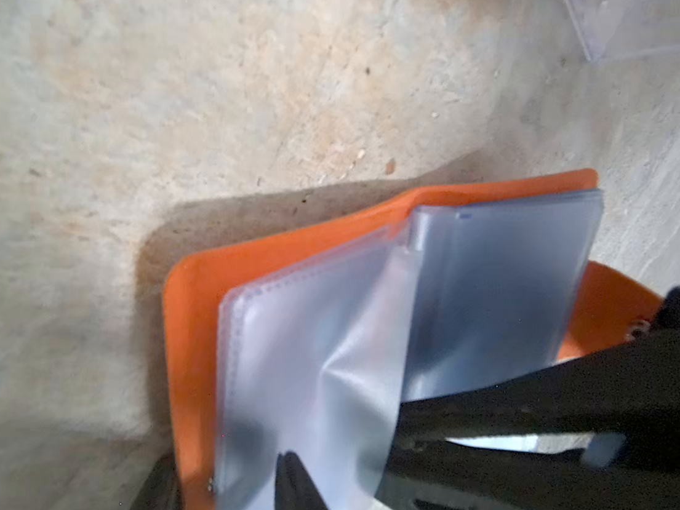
quick q: point (253, 405) farther from cam than point (629, 432)?
Answer:
no
Which of point (190, 8) and point (371, 125) is the camera farther from?
Answer:
point (371, 125)
Would you say point (628, 160) sits under 50 cm away from the camera?
Answer:
yes
Of point (456, 40) and point (120, 8), which has the smaller depth?
Answer:
point (120, 8)
